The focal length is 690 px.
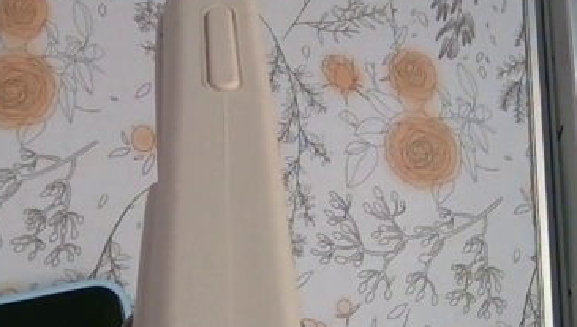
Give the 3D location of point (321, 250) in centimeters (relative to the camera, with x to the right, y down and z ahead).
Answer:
(1.4, 4.0, 33.1)

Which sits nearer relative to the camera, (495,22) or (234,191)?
(234,191)

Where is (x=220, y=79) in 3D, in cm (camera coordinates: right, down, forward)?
(-0.8, -1.0, 8.2)

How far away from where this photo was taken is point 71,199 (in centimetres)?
30.5

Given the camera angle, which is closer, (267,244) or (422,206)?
(267,244)

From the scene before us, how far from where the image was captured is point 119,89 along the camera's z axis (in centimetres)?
32.3

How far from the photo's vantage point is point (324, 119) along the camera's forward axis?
0.348 m

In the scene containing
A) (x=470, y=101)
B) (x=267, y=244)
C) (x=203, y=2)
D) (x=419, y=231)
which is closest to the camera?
(x=267, y=244)

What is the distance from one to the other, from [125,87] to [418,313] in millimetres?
175

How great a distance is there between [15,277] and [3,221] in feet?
0.082

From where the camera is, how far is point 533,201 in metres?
0.368

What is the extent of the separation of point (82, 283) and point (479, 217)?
19.6 centimetres

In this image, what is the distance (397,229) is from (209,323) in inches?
11.40

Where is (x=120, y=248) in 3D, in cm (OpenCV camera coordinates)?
(-7.6, 3.8, 30.6)

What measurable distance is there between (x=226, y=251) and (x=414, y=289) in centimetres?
28.5

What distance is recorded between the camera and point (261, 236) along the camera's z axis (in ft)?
0.223

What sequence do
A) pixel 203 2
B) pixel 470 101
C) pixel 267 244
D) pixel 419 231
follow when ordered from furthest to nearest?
pixel 470 101
pixel 419 231
pixel 203 2
pixel 267 244

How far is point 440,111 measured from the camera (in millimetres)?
367

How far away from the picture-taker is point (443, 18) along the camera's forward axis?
0.382m

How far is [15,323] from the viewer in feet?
0.906

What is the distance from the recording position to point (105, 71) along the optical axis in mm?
323
